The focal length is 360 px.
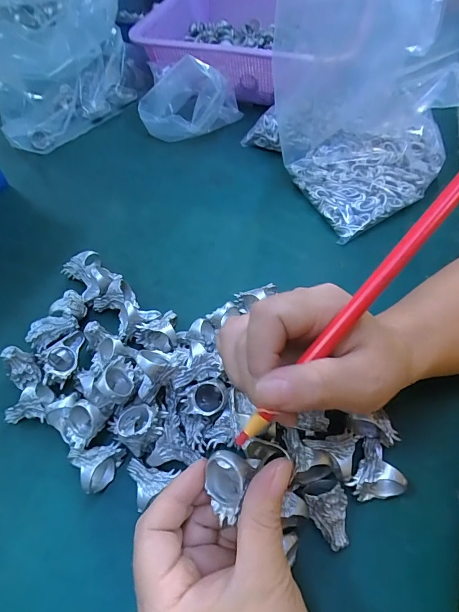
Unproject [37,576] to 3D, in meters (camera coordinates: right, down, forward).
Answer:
(-0.121, 0.171, 0.225)

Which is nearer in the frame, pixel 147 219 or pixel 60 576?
pixel 60 576

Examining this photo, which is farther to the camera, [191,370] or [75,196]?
[75,196]

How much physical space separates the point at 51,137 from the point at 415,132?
0.45 meters

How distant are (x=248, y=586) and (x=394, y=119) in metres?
0.40

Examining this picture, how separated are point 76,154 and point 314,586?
1.717ft

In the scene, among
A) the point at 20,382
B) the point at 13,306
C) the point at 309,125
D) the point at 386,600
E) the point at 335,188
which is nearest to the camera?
the point at 386,600

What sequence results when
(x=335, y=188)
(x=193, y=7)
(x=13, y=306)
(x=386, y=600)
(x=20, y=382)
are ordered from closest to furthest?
(x=386, y=600) → (x=20, y=382) → (x=13, y=306) → (x=335, y=188) → (x=193, y=7)

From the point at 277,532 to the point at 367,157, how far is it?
36.7 centimetres

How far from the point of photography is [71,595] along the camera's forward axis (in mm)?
219

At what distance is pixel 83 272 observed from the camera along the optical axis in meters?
0.34

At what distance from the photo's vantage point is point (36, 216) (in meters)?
0.42

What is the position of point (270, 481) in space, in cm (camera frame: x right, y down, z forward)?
(2.0, 8.4, 17.0)

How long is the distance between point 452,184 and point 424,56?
207 mm

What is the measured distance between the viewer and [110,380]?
26.1cm

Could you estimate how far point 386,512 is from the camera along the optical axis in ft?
0.77

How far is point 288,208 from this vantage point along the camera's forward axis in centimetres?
39.6

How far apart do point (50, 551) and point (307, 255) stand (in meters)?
0.31

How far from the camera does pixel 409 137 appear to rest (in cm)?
37.7

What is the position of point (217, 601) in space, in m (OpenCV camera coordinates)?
(-0.005, 0.123, 0.148)

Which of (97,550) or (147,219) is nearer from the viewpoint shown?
(97,550)

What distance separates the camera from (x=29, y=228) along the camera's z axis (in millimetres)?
406

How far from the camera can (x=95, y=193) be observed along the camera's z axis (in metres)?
0.44
